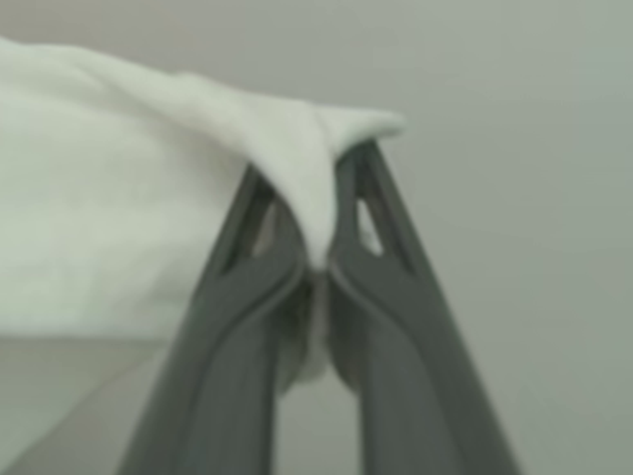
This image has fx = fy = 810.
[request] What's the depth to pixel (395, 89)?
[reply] 432 millimeters
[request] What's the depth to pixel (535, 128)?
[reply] 441 millimeters
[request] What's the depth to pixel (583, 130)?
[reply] 441 millimeters
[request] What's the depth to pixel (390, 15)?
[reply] 409 millimeters
